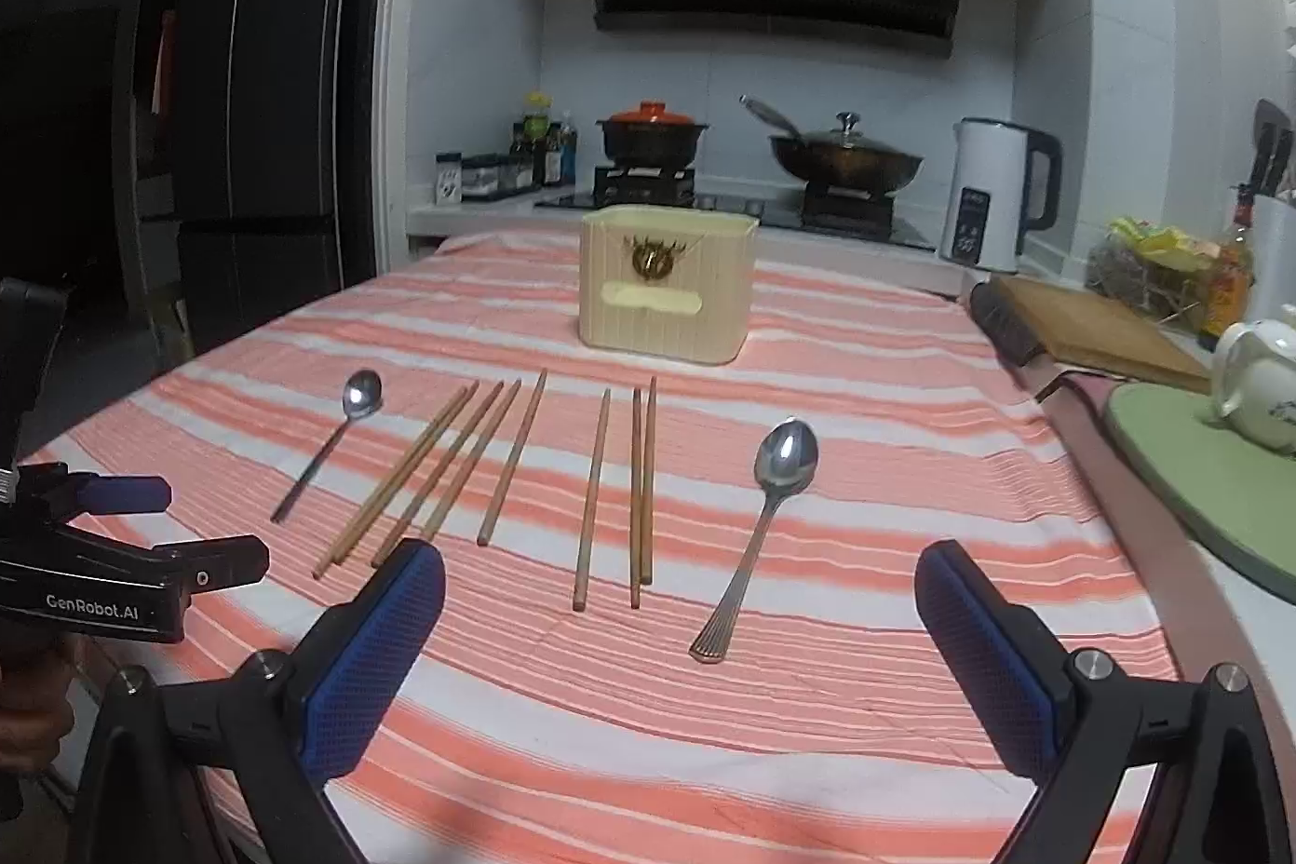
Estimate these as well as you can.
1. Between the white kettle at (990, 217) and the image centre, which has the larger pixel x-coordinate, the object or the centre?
the object
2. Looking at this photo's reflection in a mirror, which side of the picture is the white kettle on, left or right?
left
